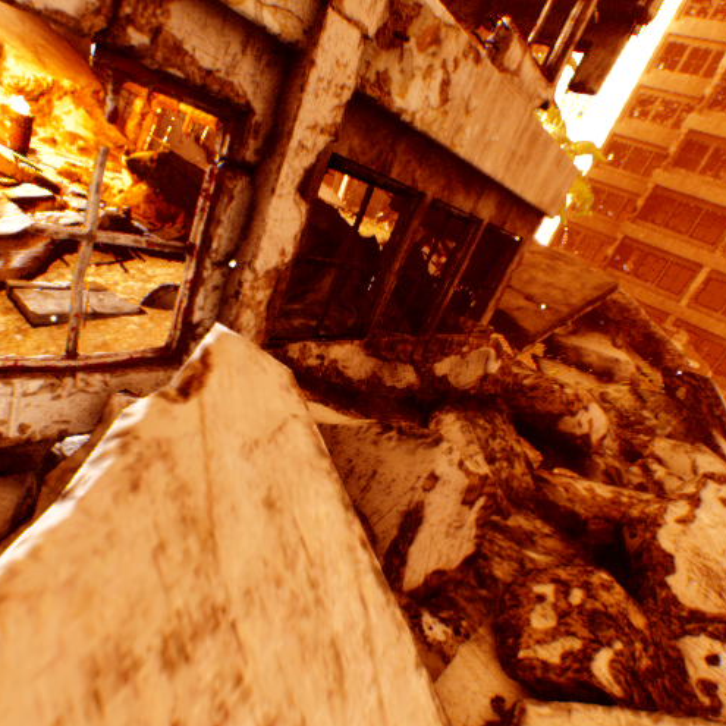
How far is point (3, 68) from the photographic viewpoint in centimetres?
1022

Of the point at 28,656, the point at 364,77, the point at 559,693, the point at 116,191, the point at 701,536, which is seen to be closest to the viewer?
the point at 28,656

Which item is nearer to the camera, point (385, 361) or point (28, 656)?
point (28, 656)

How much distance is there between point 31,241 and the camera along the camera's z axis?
17.5 ft

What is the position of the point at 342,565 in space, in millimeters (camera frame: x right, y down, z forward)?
(-93, 889, 2003)

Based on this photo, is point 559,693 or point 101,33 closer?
point 101,33

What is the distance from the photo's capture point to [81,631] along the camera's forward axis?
1319mm

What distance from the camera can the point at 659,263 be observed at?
1616 inches

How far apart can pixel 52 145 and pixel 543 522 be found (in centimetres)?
1280

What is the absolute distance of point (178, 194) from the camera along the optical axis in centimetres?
791

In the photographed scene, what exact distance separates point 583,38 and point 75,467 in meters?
8.13

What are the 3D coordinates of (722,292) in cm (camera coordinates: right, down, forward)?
(2852, -546, 3874)

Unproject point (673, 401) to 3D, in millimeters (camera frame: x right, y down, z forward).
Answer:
(4694, 602, 7254)

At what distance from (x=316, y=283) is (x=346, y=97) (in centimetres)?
309

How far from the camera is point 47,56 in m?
11.2

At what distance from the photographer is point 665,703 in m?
2.61

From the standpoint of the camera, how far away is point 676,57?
34.8 metres

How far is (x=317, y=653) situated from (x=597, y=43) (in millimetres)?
8157

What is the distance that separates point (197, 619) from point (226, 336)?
1.17m

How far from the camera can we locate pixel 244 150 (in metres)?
2.72

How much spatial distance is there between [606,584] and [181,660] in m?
2.83

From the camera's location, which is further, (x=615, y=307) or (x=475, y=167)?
(x=615, y=307)

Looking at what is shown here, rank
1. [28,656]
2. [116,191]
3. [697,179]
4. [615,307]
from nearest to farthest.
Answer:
[28,656], [116,191], [615,307], [697,179]
